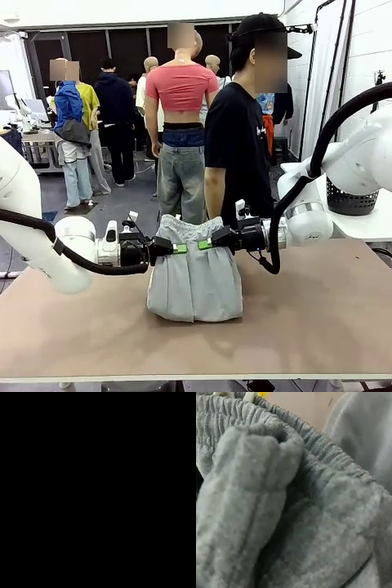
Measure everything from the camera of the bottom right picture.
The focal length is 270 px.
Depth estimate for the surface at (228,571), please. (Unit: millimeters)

Roughly 73 millimeters

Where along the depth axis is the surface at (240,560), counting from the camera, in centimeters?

Roughly 7.4 centimeters

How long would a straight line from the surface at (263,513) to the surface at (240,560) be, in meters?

Roughly 0.015 meters

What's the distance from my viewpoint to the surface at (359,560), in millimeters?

Roughly 72 millimeters

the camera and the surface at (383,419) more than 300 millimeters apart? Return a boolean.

False

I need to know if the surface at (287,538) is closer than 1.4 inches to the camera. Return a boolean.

False

